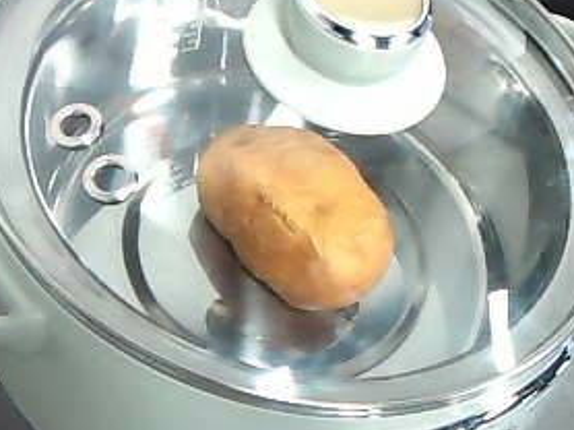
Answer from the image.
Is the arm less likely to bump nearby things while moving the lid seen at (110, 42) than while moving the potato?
No.

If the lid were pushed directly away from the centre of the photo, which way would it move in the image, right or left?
Left.

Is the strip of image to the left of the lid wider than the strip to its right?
No.

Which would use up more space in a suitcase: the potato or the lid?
The lid.

